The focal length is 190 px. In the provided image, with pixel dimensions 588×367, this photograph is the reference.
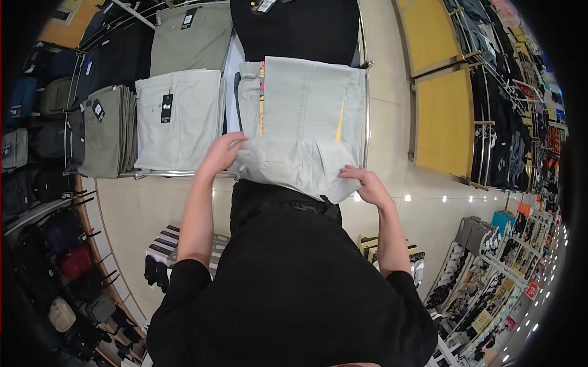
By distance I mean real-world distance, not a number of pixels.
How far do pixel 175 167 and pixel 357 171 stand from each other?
1.873 ft

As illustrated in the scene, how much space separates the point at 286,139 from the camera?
53.3 cm

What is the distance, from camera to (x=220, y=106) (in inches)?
22.18

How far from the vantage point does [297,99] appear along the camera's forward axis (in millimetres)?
480

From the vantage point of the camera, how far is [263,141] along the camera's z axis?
0.526 m

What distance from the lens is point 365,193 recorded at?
16.32 inches

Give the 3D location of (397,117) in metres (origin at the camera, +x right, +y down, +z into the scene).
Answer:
(0.889, -0.530, 1.236)

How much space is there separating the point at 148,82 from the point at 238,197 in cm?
55.6

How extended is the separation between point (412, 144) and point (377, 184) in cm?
118.1

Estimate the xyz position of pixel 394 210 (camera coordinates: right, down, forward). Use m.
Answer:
(0.254, 0.062, 0.385)

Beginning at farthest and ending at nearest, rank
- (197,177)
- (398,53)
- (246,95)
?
(398,53), (246,95), (197,177)

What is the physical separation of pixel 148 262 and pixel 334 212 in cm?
131.1

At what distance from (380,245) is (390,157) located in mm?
1124

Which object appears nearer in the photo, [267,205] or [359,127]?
[267,205]

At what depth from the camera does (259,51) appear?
402mm

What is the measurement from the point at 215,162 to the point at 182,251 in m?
0.201

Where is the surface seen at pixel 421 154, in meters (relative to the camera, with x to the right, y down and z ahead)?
(0.982, -0.212, 1.099)

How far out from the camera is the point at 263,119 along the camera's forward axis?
1.699 ft

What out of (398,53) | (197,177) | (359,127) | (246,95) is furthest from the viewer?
(398,53)

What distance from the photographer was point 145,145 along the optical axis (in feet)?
1.830

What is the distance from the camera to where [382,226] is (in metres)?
0.406

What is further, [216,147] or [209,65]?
[209,65]
